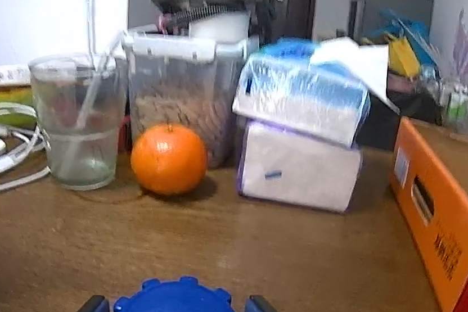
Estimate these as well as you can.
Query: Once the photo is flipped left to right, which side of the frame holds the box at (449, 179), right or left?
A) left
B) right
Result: A)
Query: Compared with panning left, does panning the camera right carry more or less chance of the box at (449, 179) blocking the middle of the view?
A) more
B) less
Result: A)
